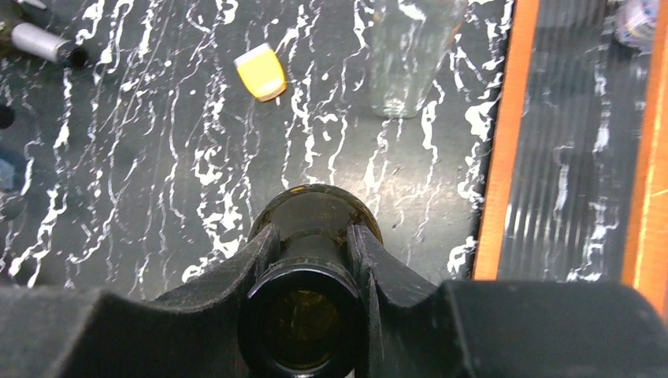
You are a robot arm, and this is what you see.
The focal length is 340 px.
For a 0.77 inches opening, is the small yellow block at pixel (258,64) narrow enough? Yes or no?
no
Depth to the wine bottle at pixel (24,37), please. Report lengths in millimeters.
~357 millimeters
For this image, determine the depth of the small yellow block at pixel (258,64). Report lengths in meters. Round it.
~0.37 meters
